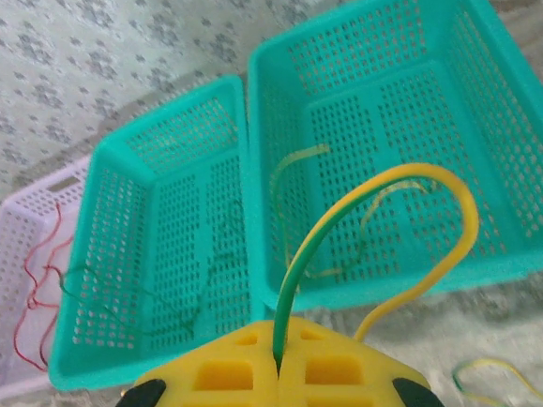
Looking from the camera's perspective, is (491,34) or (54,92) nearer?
(491,34)

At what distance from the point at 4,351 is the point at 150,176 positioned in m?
0.354

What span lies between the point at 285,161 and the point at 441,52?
244mm

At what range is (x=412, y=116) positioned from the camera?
448mm

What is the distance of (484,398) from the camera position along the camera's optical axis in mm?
301

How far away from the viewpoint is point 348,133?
0.478 m

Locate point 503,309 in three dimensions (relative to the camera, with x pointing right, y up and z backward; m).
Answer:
(0.206, -0.095, -0.322)

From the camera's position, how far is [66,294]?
430mm

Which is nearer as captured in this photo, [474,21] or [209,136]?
[474,21]

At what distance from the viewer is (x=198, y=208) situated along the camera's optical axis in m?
0.545

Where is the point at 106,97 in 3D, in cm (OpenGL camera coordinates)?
(-26.7, 17.3, -59.0)

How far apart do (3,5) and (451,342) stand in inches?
25.13

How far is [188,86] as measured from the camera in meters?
0.586

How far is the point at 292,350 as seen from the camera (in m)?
0.074

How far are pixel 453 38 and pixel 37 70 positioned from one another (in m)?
0.571

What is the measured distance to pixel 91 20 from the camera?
0.482 m

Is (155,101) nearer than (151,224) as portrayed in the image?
No

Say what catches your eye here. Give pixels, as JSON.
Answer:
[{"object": "green-and-yellow wire", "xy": [423, 172]}]
